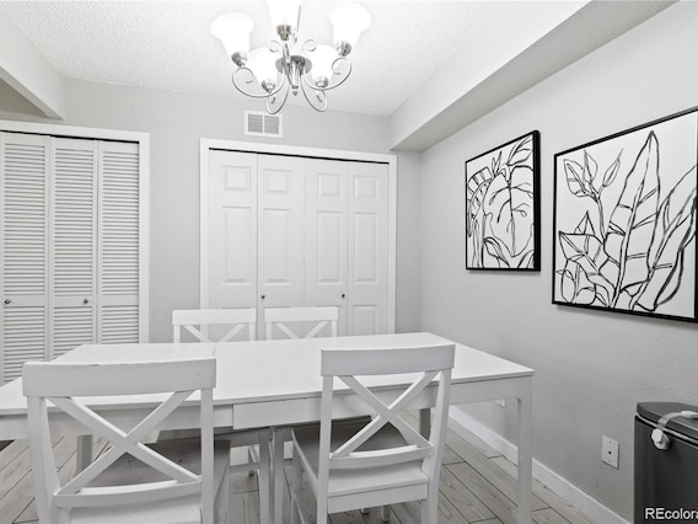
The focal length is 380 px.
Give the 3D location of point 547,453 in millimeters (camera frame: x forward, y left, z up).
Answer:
(2126, -1084, -1048)

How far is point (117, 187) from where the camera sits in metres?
2.79

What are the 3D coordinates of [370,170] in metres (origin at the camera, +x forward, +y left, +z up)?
(3.40, -0.19, 0.82)

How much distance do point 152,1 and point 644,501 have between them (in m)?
3.05

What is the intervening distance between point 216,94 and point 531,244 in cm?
253

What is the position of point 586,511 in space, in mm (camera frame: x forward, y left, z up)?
(1858, -1130, -1187)

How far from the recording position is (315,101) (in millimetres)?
3082

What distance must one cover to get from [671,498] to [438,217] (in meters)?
2.29

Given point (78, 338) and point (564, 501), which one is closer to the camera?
point (564, 501)

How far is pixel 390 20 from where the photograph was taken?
2.08 meters

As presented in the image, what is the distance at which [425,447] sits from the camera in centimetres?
134

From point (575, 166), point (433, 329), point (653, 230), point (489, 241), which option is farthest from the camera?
point (433, 329)

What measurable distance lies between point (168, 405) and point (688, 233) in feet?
6.19

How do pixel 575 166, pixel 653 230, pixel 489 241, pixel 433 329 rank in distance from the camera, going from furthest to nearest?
pixel 433 329, pixel 489 241, pixel 575 166, pixel 653 230

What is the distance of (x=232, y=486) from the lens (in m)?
1.99

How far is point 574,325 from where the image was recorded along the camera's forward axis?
1969mm

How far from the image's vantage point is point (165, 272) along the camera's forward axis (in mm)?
2877

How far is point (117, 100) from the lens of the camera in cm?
276

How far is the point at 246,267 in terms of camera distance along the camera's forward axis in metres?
3.07

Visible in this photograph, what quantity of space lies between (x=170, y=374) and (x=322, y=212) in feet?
7.90

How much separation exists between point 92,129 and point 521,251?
3081 millimetres

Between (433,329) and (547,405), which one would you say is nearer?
(547,405)
